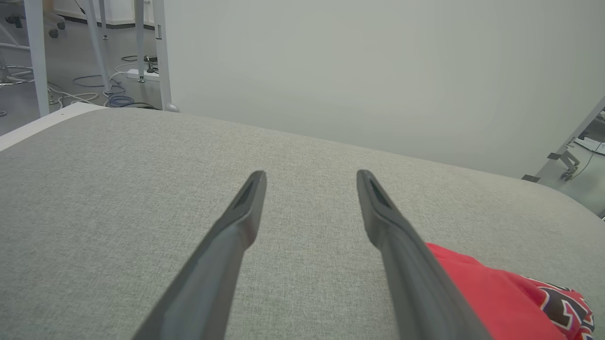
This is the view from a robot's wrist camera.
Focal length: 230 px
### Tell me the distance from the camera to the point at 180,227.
220 mm

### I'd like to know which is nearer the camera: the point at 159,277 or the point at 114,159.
The point at 159,277

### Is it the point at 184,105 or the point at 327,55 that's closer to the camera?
The point at 327,55

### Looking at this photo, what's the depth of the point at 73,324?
144 mm

